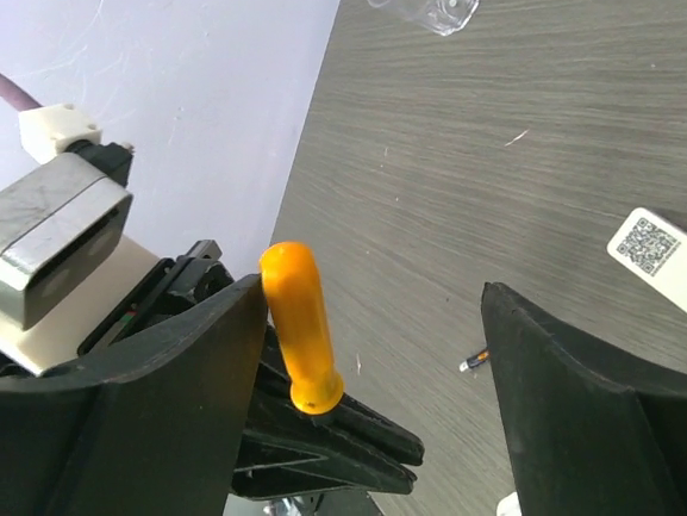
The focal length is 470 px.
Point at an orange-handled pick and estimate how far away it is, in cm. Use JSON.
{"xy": [292, 288], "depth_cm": 12.4}
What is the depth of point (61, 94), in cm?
60.7
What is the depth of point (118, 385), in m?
0.065
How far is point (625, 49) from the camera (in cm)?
33.0
